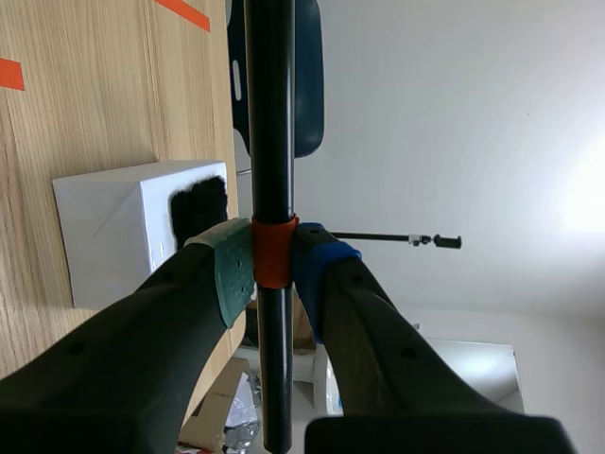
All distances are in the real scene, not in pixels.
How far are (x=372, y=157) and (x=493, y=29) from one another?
0.607m

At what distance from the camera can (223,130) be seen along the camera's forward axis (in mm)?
591

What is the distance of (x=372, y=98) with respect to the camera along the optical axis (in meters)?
1.408

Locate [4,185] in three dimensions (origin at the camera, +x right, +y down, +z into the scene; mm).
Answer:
(-209, -27, 250)

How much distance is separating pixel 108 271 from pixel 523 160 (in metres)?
1.582

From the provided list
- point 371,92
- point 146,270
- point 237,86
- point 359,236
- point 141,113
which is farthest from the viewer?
point 371,92

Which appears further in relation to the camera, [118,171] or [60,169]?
[118,171]

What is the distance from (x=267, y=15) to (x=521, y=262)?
6.457ft

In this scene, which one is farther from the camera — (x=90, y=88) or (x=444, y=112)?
(x=444, y=112)

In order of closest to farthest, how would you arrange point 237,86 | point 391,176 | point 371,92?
point 237,86, point 371,92, point 391,176

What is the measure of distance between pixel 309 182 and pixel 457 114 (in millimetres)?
659

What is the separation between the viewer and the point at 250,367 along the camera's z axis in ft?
7.438

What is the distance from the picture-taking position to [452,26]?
1242mm

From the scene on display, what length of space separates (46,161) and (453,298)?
199.6 cm

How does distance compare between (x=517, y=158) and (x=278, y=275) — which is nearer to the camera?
(x=278, y=275)

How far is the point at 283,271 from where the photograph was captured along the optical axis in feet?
0.412

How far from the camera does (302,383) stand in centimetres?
237.8

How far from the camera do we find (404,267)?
1892mm

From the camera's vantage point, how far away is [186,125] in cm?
48.2

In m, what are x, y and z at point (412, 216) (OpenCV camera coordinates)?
(0.476, -0.040, 1.692)

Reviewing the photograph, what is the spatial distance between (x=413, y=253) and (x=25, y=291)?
1723 millimetres

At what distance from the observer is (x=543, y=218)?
5.250 ft

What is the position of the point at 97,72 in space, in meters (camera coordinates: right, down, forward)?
(-0.189, -0.137, 0.328)
